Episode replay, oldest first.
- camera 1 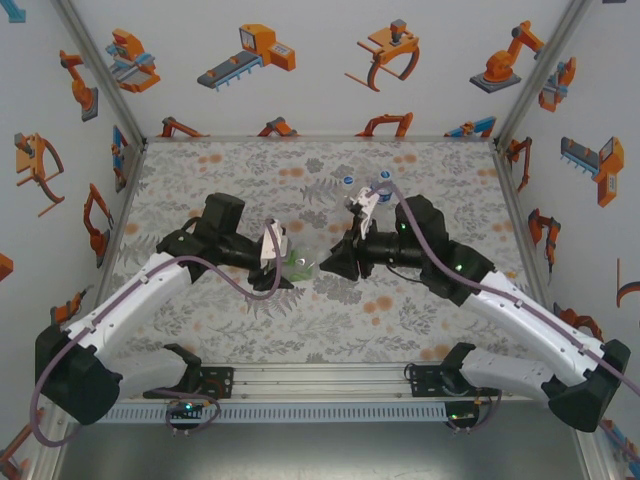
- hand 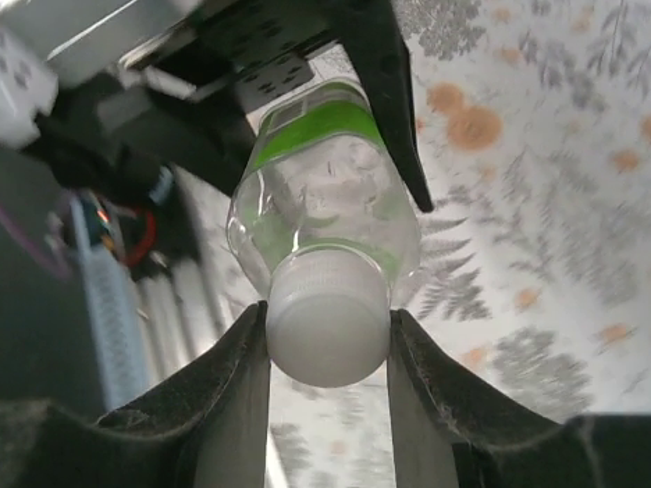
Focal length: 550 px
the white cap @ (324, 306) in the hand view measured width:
0.030 m
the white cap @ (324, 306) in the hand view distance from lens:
0.132 m
